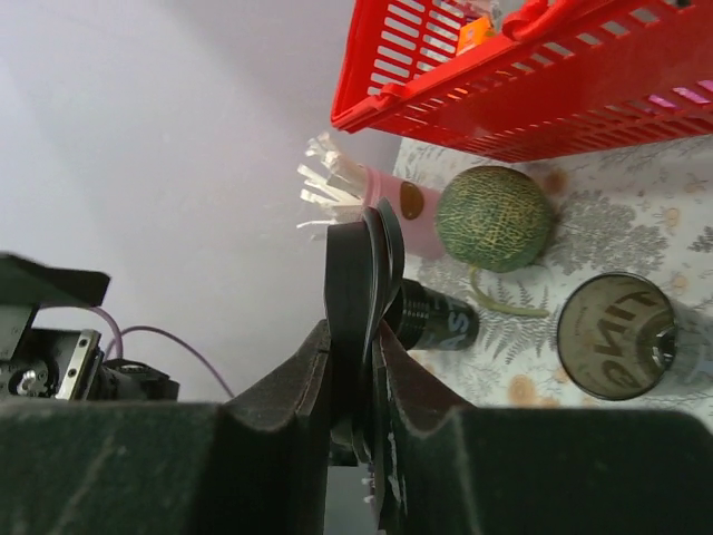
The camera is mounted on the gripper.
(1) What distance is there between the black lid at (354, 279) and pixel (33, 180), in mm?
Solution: It's about 792 mm.
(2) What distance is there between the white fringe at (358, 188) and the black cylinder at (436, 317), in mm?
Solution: It's about 193 mm.
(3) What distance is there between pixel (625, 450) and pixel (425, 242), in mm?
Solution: It's about 608 mm.
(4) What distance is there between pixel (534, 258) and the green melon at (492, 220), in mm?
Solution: It's about 74 mm.
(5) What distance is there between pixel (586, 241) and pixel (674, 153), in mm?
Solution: It's about 106 mm.
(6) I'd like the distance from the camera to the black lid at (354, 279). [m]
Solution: Close to 0.128 m.
